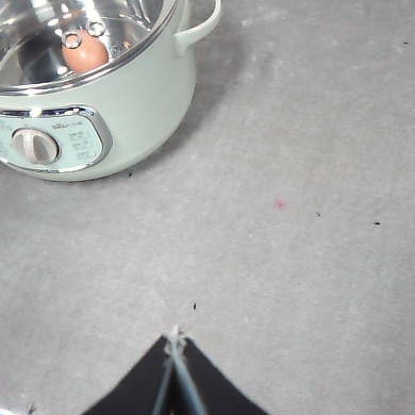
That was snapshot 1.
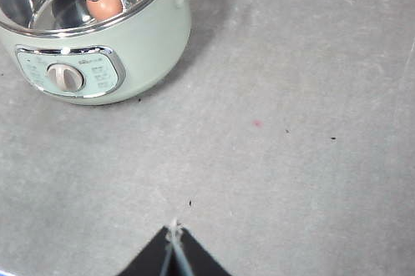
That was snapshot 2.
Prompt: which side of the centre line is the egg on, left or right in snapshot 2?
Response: left

